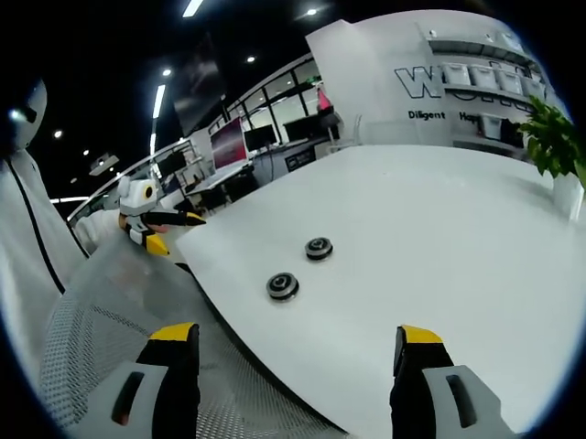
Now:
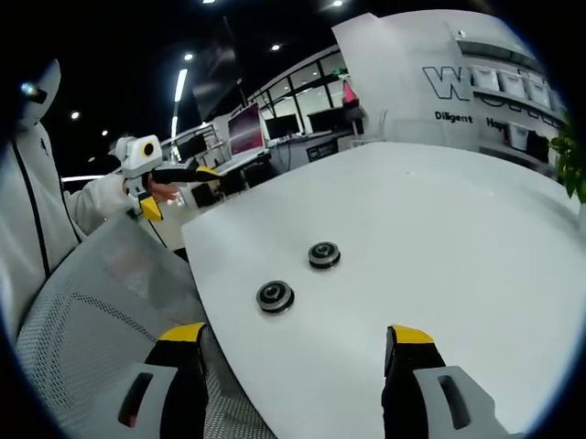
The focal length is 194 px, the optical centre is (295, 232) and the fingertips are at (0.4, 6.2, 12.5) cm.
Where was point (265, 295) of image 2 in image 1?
[274, 285]
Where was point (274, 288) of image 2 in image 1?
[281, 279]
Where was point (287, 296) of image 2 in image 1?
[293, 285]
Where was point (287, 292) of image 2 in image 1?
[293, 281]
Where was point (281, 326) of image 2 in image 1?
[291, 313]
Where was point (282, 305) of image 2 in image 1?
[289, 292]
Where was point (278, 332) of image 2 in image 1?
[289, 315]
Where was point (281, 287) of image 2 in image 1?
[287, 277]
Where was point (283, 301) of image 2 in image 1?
[290, 288]
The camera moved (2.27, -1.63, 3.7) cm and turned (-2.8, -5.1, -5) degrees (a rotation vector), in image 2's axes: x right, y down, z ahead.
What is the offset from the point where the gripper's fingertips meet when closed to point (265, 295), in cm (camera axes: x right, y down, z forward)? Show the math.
Match in image 1: (274, 285)
Lens distortion: small
Corrected for the turn = (274, 285) rotated by (2.8, 5.1, 5) degrees = (287, 273)
Shift in x = 287 - 265 = 22 px
Pixels from centre = 287 - 295 = -8 px
Depth = (focal length × move right - pixels from centre × move ahead) / shift = (194 × 2.27 - (-8) × 3.7) / 22 = (440.38 - (-29.6)) / 22 = 469.98 / 22 = 21.4 cm
Right of the camera ≈ -3.5 cm
Down from the camera ≈ 7.3 cm
From the fingertips = (right, down, depth) - fingertips = (-3.5, 7.3, 21.4) - (0.4, 6.2, 12.5) = (-3.9, 1.1, 8.9) cm
Between the fingers? no
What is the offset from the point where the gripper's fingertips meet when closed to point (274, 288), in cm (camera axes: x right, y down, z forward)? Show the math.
Match in image 1: (281, 279)
Lens distortion: small
Corrected for the turn = (281, 279) rotated by (2.8, 5.1, 5) degrees = (295, 268)
Shift in x = 295 - 274 = 21 px
Pixels from centre = 295 - 295 = 0 px
Depth = (focal length × move right - pixels from centre × move ahead) / shift = (194 × 2.27 - 0 × 3.7) / 21 = (440.38 - 0) / 21 = 440.38 / 21 = 21.0 cm
Right of the camera ≈ -2.4 cm
Down from the camera ≈ 6.3 cm
From the fingertips = (right, down, depth) - fingertips = (-2.4, 6.3, 21.0) - (0.4, 6.2, 12.5) = (-2.8, 0.1, 8.5) cm
Between the fingers? no
